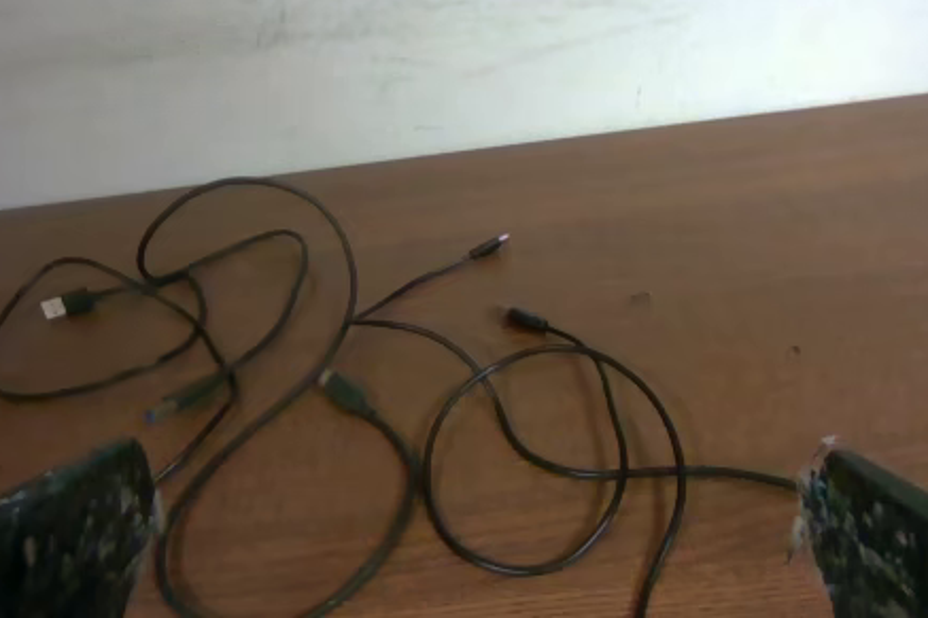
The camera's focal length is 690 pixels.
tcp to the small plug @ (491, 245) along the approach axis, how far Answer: 13.7 in from the fingertips.
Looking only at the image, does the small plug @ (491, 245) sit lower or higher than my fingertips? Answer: In the image, the small plug @ (491, 245) appears higher than the fingertips.
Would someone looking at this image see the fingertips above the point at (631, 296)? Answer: No.
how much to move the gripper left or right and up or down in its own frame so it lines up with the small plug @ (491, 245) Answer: Go 0.2 in left and 5.5 in down.
